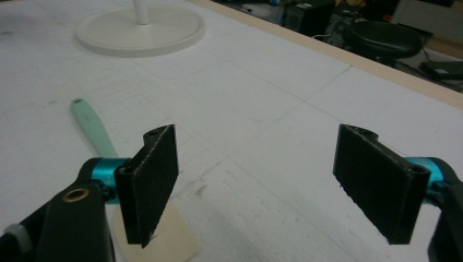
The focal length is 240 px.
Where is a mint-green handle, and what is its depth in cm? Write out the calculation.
Location: (87, 118)
Edges: (86, 134), (101, 124)
Size in pixels = sqrt((101 - 86)^2 + (134 - 124)^2) = 18 px
Physical size ≈ 1.6 cm
Distance = focal length * physical size / size in pixels = 240 * 1.6 / 18 = 21.3 cm
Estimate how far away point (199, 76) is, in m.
0.30
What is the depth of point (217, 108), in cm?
25.8
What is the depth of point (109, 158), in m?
0.08
